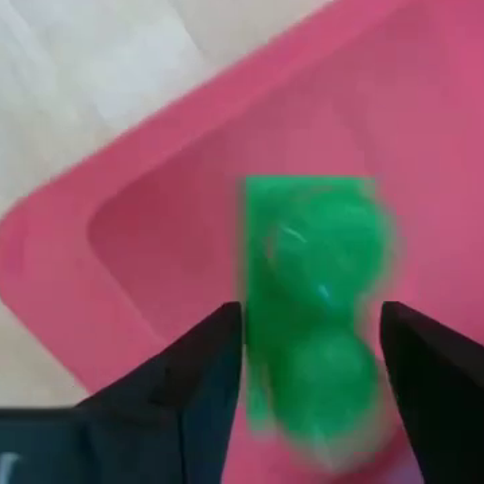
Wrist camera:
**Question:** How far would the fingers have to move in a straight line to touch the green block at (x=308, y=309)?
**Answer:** 2.1 cm, roughly.

